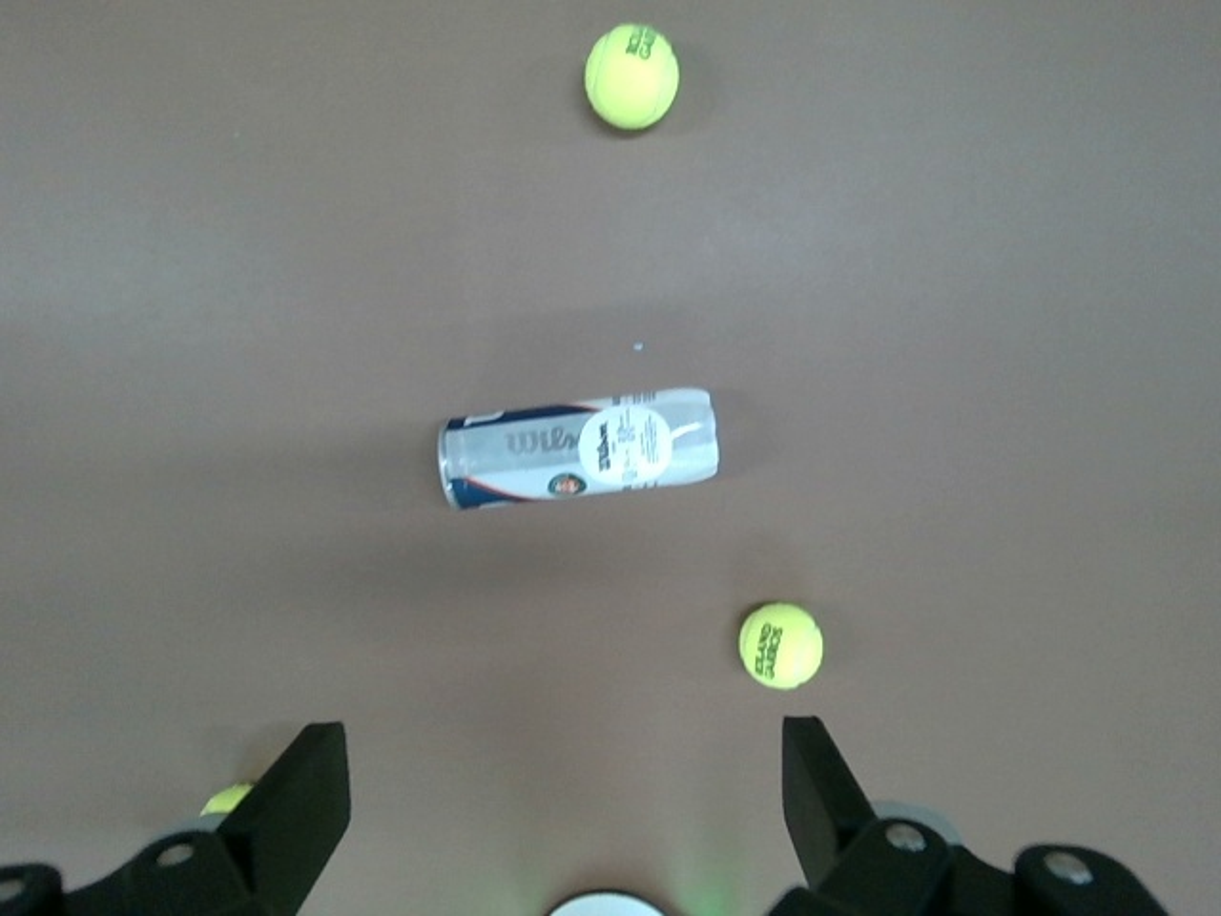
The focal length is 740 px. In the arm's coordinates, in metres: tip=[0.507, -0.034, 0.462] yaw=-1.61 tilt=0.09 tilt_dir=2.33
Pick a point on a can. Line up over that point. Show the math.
Can: pixel (645, 439)
Spot straight below the gripper: (628, 446)
Offset right in the picture: about 0.013 m
Offset up in the picture: about 0.005 m
Picture right, in the arm's axes = (cos(yaw), sin(yaw)) = (cos(-1.61), sin(-1.61)) = (-0.039, -0.999)
Picture up, in the arm's axes = (-sin(yaw), cos(yaw)) = (0.999, -0.039)
Move = offset right * picture right + offset up * picture up = 0.013 * (-0.039, -0.999) + 0.005 * (0.999, -0.039) = (0.004, -0.013) m
Target = tip + move = (0.507, -0.034) + (0.004, -0.013) = (0.511, -0.047) m
Length of the move = sqrt(0.004^2 + (-0.013)^2) = 0.014 m
Already lined up (within 0.02 m)? 0.014 < 0.02, so yes
